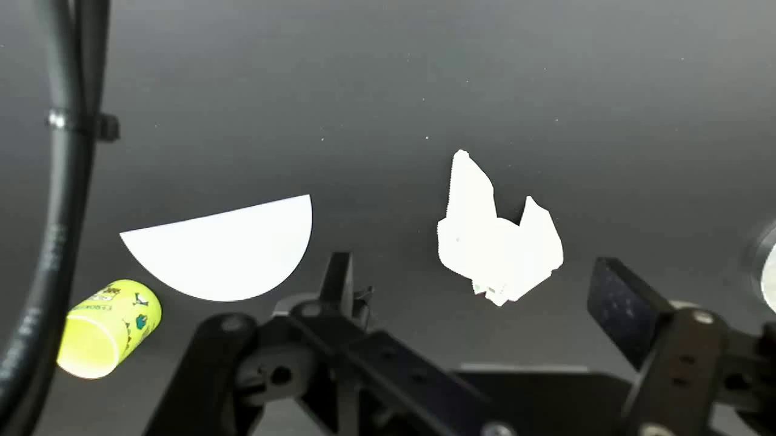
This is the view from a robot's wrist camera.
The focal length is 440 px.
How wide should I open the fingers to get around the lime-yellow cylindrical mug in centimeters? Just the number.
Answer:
8.3
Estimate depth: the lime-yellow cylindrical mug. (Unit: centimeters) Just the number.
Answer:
52.9
